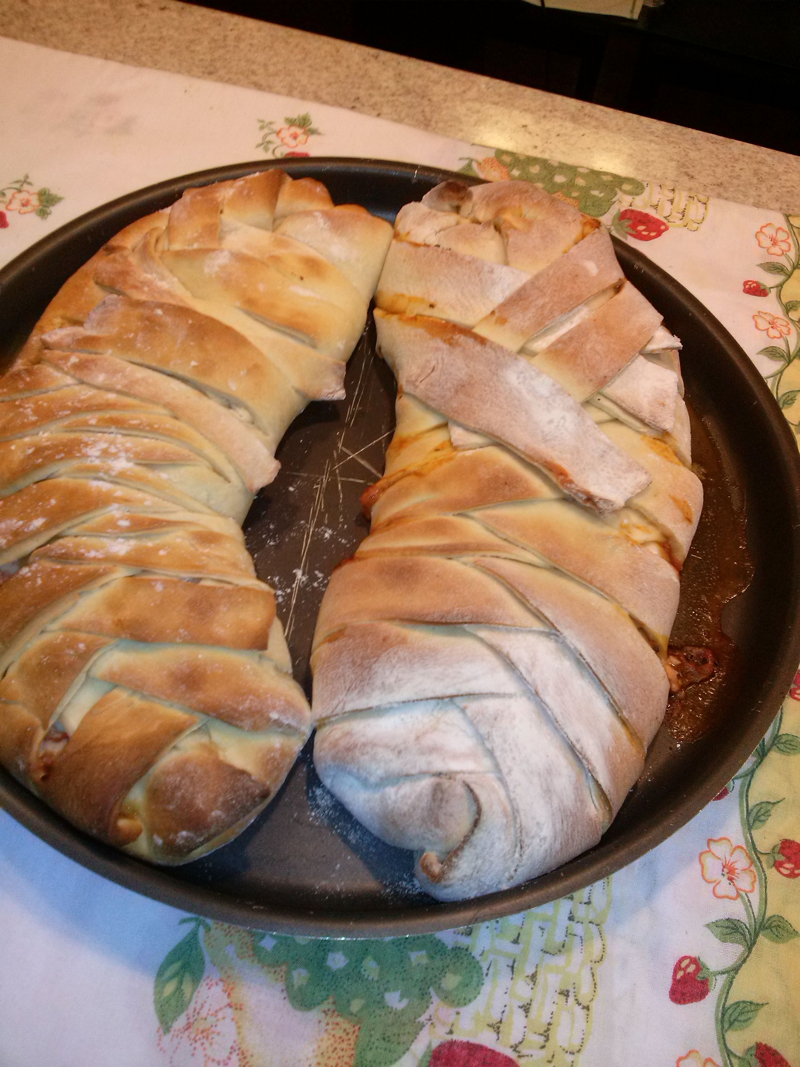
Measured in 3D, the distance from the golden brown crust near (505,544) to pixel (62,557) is 0.168 m.
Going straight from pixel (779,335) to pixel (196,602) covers 0.342 m.
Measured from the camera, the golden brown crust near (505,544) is 0.382 m away.
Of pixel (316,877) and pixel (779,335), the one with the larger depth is pixel (779,335).
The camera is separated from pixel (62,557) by 0.381 m.
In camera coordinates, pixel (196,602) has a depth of 0.380 m.
